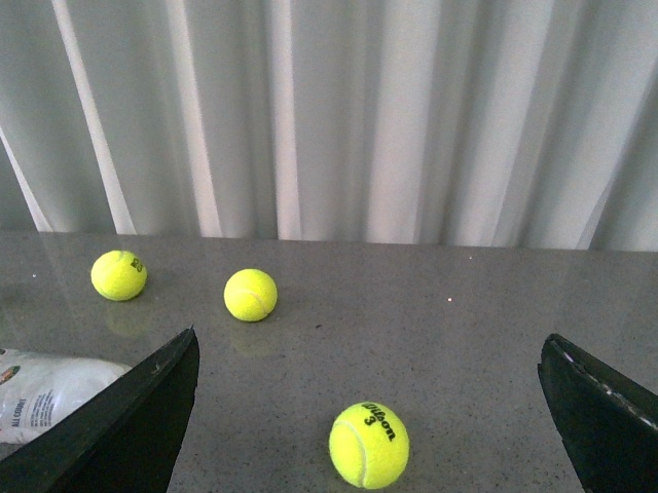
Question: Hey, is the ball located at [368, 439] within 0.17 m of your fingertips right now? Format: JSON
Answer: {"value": false}

